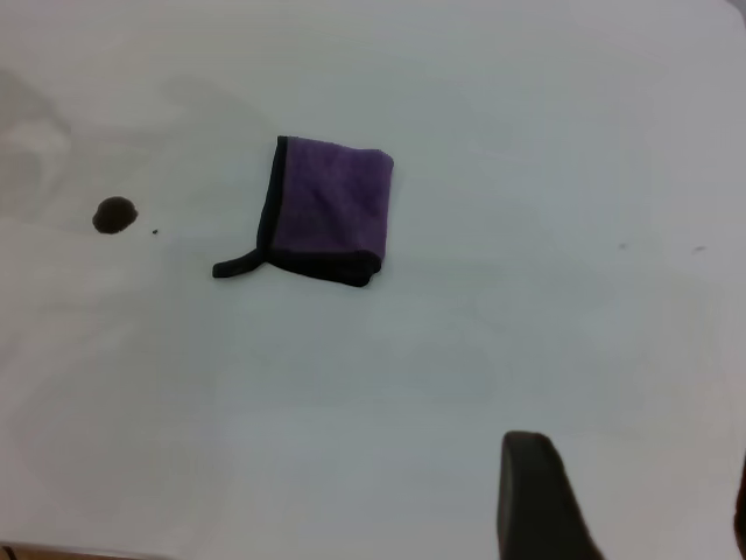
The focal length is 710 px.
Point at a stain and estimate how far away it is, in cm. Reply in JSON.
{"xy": [114, 215], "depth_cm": 58.4}
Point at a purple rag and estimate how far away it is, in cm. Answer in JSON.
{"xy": [324, 215], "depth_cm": 57.3}
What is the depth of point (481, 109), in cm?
62.6
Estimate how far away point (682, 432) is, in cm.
48.5
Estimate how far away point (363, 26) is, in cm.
67.9
